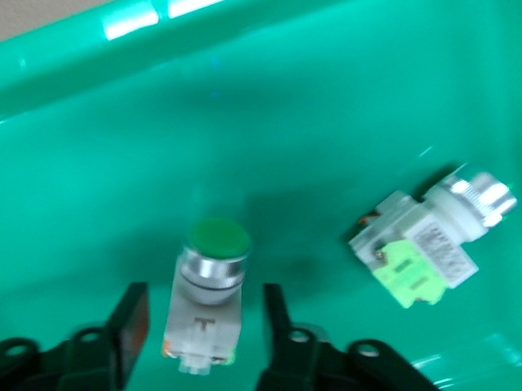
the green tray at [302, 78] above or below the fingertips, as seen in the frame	Above.
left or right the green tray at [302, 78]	Right.
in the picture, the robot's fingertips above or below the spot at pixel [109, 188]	Below.
